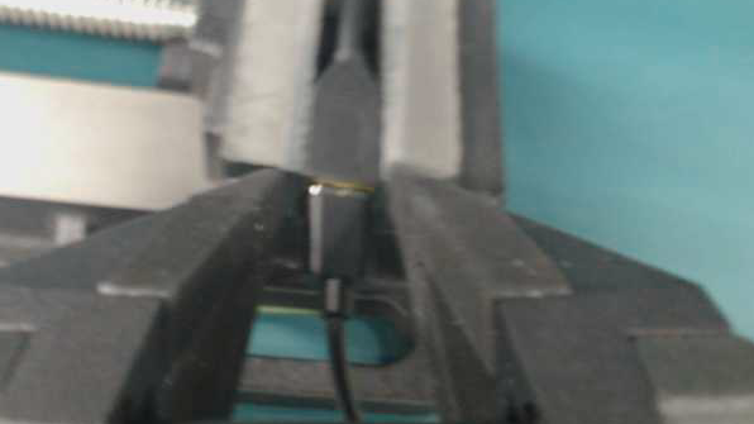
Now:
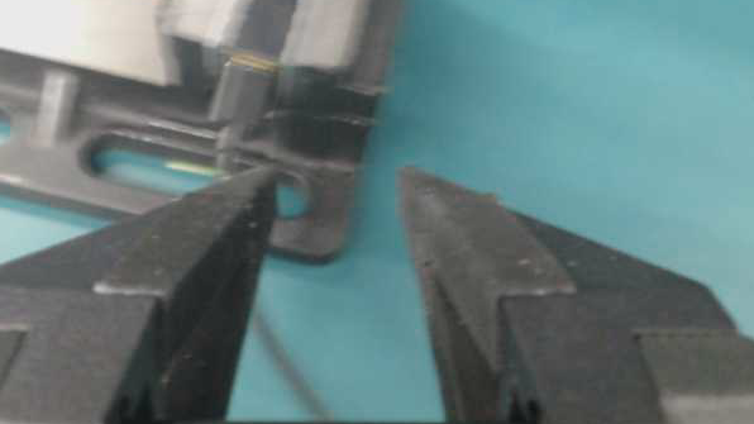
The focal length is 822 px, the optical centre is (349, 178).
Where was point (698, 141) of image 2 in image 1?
out of view
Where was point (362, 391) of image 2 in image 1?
out of view
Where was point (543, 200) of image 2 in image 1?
hidden
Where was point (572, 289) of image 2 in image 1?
on the gripper
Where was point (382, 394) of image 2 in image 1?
out of view
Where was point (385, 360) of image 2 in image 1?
out of view
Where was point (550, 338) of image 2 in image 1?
on the gripper
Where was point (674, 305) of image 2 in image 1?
on the gripper
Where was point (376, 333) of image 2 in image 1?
out of view
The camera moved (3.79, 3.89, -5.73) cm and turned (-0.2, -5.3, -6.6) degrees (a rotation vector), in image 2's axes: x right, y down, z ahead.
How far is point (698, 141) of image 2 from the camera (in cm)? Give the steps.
In image 1: out of view, so can't triangulate
Depth ≈ 27.0 cm
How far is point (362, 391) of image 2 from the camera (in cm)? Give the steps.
In image 1: out of view, so can't triangulate
Depth ≈ 21.6 cm
